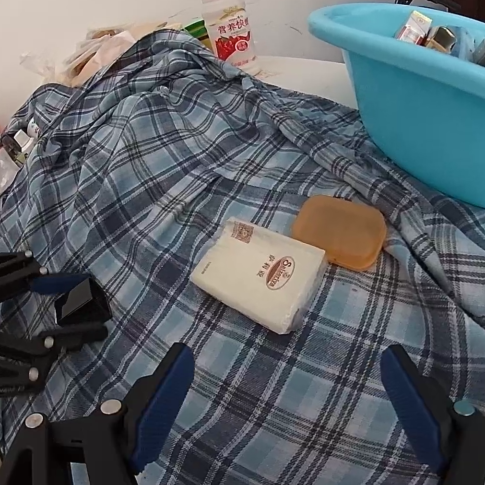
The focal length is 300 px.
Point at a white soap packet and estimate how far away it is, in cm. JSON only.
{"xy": [258, 270], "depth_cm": 18.2}
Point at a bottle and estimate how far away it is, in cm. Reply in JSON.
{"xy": [226, 19], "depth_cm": 30.0}
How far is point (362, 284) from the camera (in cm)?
18.7
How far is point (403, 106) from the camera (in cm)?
15.3
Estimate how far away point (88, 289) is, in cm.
18.7
